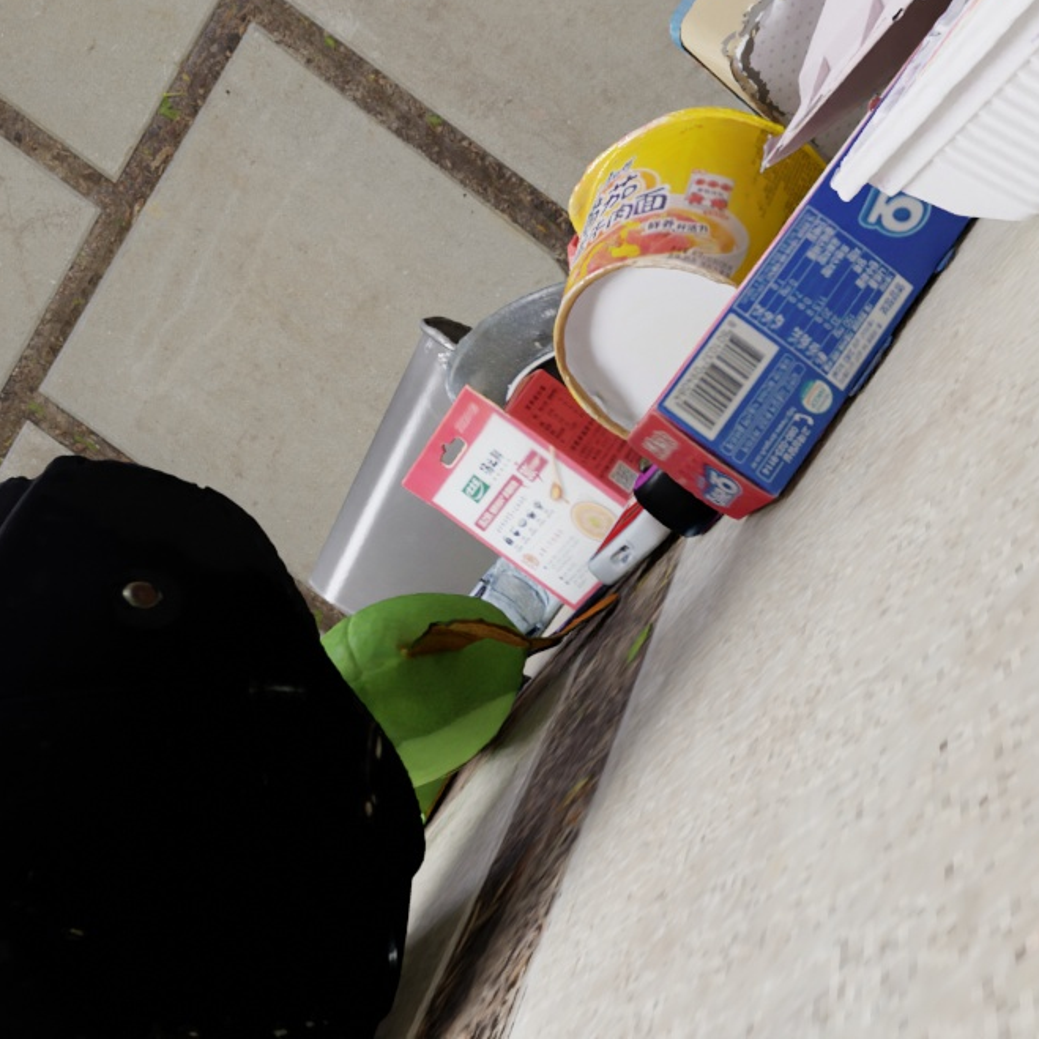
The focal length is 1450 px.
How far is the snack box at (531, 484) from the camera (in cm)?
81.2
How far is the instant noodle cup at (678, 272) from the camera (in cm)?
67.3
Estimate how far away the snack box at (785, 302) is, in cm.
54.3
